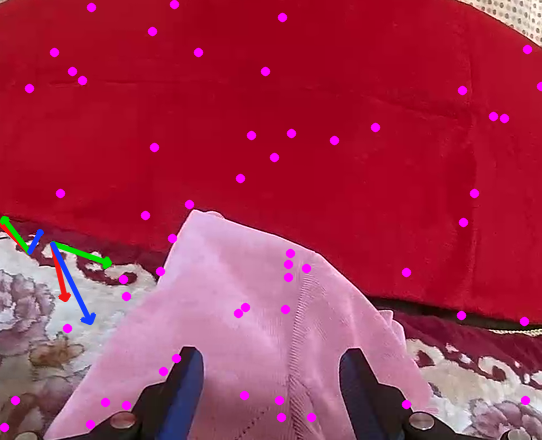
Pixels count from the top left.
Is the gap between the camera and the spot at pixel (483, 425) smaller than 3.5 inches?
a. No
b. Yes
a
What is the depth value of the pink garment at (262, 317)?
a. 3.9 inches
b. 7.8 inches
b
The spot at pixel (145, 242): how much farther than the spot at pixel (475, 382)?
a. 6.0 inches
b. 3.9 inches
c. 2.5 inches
a
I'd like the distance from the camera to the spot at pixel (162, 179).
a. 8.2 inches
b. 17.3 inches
b
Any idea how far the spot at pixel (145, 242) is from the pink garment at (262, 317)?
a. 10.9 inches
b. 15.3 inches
a
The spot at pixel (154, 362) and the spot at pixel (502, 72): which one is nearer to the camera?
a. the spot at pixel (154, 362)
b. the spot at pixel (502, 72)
a
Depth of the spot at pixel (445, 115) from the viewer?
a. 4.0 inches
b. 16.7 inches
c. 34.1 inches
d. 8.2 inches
b
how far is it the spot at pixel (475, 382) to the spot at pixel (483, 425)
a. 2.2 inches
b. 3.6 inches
a
